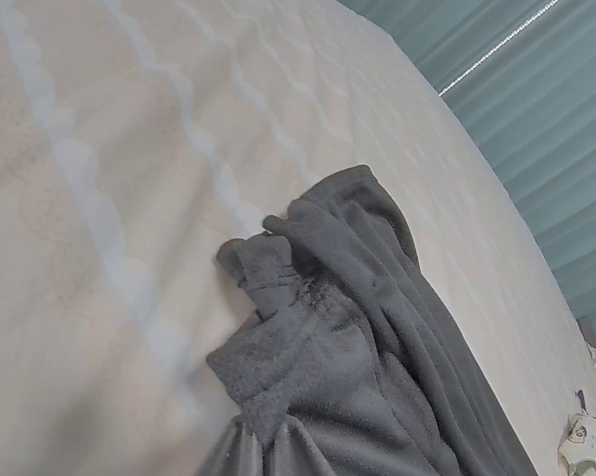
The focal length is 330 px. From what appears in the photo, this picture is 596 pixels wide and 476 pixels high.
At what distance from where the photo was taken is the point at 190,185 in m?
0.153

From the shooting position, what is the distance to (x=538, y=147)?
4.249ft

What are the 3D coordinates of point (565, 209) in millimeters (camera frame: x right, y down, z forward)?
(1233, -137, 1315)

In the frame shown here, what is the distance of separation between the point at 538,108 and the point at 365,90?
1302 millimetres

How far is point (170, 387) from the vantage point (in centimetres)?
10.1

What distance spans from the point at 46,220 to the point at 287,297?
9.8 centimetres

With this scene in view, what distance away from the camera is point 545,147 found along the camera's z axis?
1.278 metres

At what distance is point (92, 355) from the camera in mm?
89

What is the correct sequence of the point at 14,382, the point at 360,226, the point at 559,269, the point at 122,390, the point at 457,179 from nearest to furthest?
the point at 14,382
the point at 122,390
the point at 360,226
the point at 457,179
the point at 559,269

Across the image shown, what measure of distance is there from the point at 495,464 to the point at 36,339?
26.5 centimetres

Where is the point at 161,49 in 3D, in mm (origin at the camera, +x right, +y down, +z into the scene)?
(-87, -126, 190)

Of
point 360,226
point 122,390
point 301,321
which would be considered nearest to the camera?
point 122,390

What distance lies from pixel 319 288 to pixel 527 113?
63.60 inches

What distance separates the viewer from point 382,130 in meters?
0.395

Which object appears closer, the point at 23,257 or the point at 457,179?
the point at 23,257

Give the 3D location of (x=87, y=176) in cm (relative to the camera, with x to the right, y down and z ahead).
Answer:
(-8.4, -2.6, 11.6)

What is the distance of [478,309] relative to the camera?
1.095ft

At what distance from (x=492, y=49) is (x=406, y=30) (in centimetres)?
40.4

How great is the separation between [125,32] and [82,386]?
0.207 m

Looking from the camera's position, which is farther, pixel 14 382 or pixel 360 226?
pixel 360 226

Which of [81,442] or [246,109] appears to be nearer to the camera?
[81,442]

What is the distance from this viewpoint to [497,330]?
0.354m

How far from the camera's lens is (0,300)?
0.077 meters
